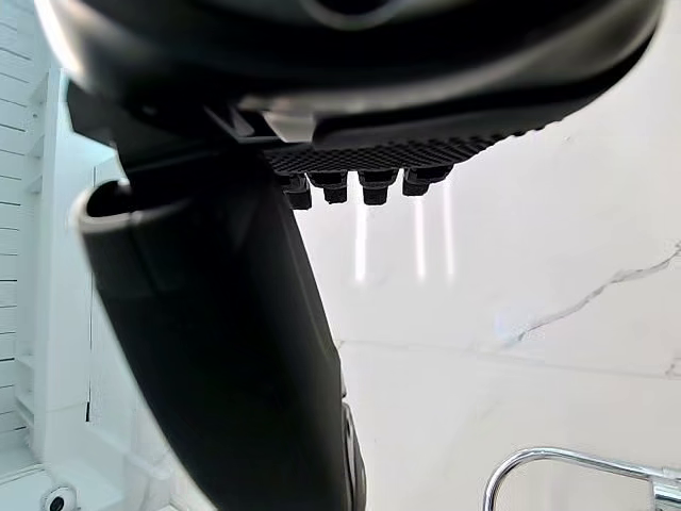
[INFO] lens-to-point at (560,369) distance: 0.586 m
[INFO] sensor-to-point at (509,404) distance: 0.628 m
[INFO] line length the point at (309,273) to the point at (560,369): 0.682 m
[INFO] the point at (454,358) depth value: 0.689 m
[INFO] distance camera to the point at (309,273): 0.064 m
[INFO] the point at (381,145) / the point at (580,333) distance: 0.666 m
